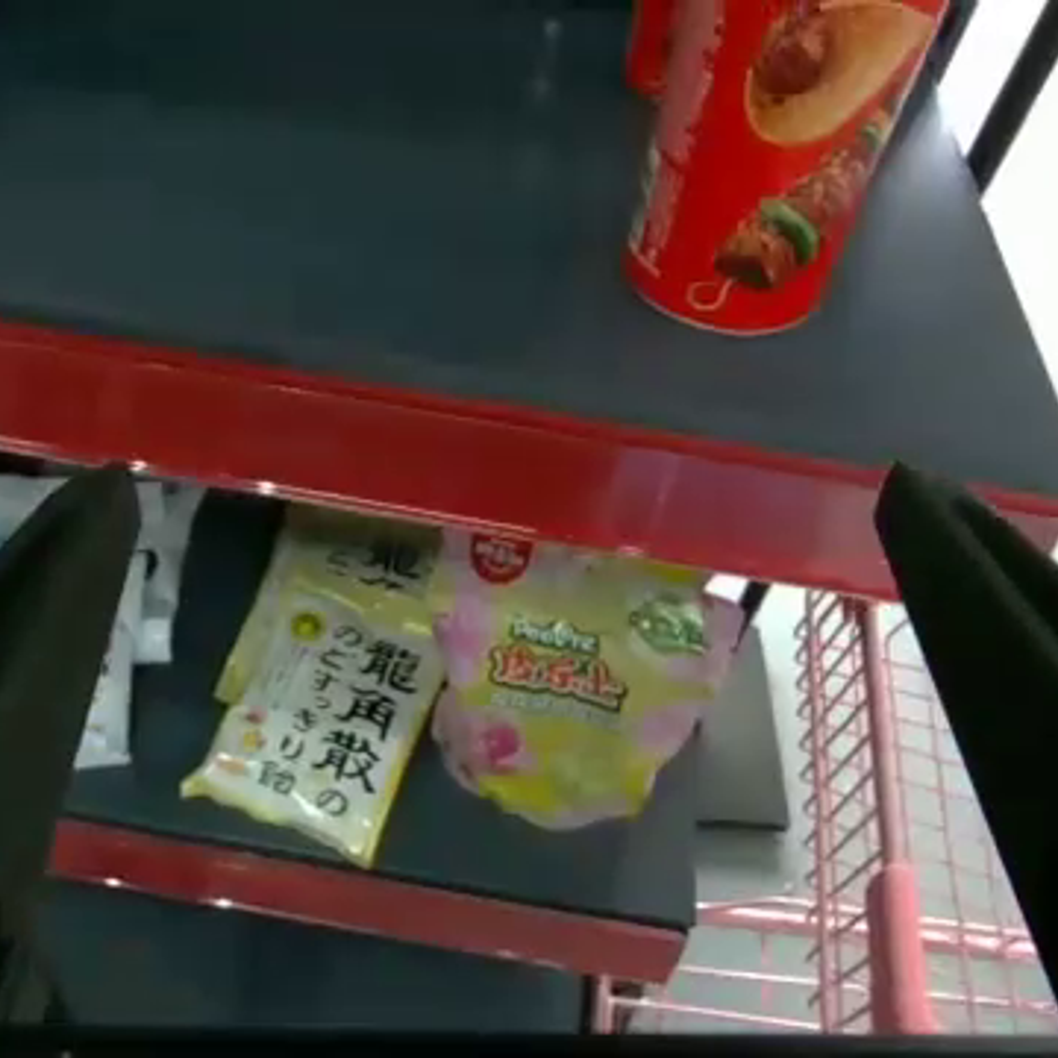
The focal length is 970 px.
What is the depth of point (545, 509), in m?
0.292
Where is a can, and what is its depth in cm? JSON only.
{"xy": [794, 72], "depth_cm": 24.3}
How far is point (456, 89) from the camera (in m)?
0.408
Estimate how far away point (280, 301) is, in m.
0.299
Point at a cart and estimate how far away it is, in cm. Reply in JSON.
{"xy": [891, 953], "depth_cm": 39.1}
